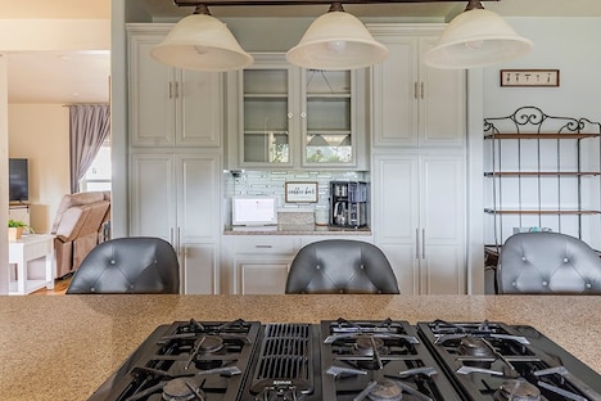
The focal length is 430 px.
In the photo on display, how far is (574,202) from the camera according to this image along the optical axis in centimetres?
356

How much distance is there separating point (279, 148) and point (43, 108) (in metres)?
6.45

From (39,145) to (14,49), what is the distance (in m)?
4.81

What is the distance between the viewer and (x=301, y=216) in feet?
11.7

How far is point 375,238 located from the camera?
3154 millimetres

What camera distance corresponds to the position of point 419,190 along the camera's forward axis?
3.15 meters

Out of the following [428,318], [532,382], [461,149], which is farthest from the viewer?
[461,149]

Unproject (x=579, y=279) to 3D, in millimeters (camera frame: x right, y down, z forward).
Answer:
(1155, 325, 1792)

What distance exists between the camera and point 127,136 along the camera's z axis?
3152 millimetres

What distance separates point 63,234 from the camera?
18.3ft

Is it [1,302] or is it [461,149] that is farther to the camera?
[461,149]

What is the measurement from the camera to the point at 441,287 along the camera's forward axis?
3149mm

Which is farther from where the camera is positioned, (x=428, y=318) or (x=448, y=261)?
(x=448, y=261)

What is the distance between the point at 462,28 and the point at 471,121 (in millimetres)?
2027

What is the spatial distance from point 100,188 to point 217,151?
19.2 feet

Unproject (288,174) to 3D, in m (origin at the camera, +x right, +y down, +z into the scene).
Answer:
(-0.10, -0.22, 3.61)

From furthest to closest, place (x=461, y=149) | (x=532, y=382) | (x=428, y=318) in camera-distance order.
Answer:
(x=461, y=149) → (x=428, y=318) → (x=532, y=382)

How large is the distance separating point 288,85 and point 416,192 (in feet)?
4.10

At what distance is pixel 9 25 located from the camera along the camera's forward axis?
3.63 metres

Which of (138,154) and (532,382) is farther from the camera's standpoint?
(138,154)

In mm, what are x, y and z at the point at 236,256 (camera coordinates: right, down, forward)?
(-456, 398, 3158)

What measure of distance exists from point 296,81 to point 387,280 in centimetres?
195

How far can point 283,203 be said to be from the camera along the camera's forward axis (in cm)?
362
